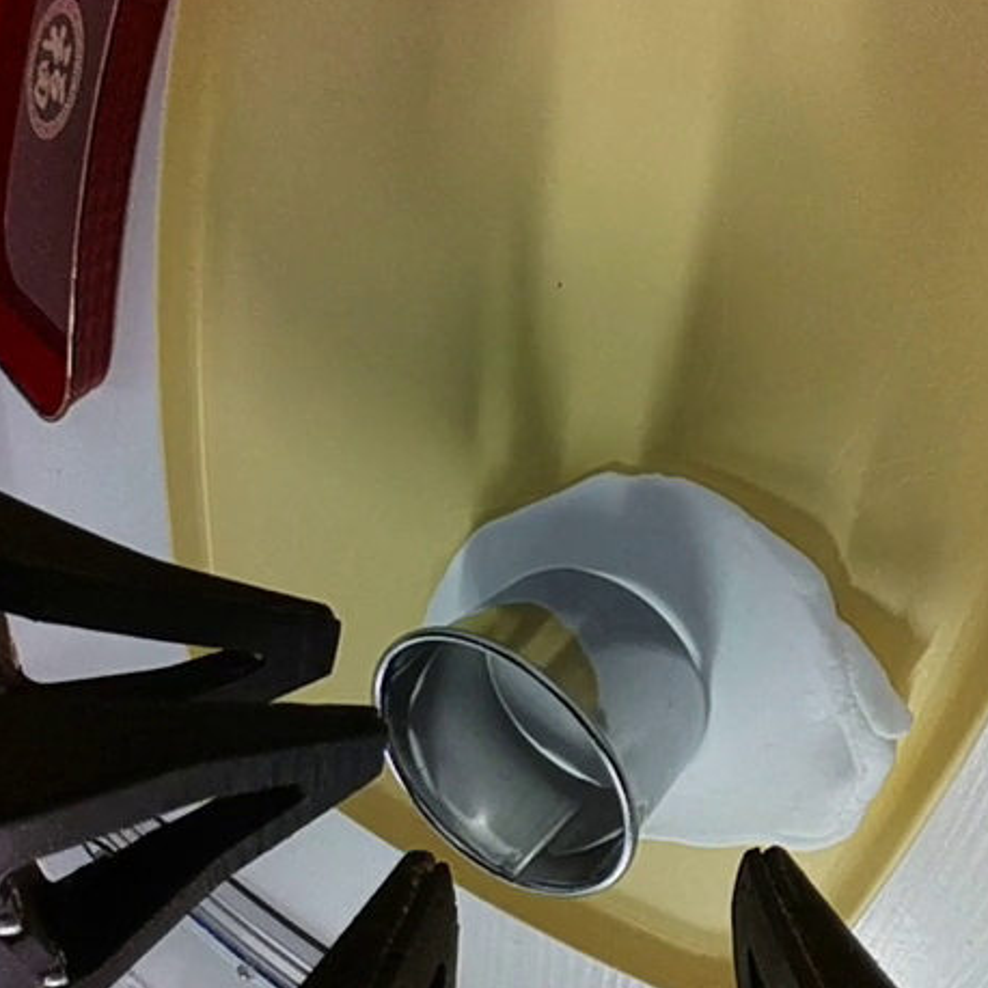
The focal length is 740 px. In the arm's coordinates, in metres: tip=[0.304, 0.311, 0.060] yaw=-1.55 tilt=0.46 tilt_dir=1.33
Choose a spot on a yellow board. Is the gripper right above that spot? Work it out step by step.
Yellow board: at (816, 251)
Where the gripper would land: (734, 687)
Offset right in the picture ≈ 0.009 m
Offset up in the picture ≈ 0.081 m
Picture right, in the arm's axes = (cos(yaw), sin(yaw)) = (cos(-1.55), sin(-1.55)) = (0.021, -1.000)
Picture up, in the arm's axes = (-sin(yaw), cos(yaw)) = (1.000, 0.021)
Move = offset right × picture right + offset up × picture up = 0.009 × (0.021, -1.000) + 0.081 × (1.000, 0.021) = (0.081, -0.007) m
Goal = tip + move = (0.304, 0.311) + (0.081, -0.007) = (0.385, 0.304) m
Length of the move = √(0.081² + (-0.007)²) = 0.081 m
Lined up (within 0.02 m)? 0.081 ≥ 0.02, so no
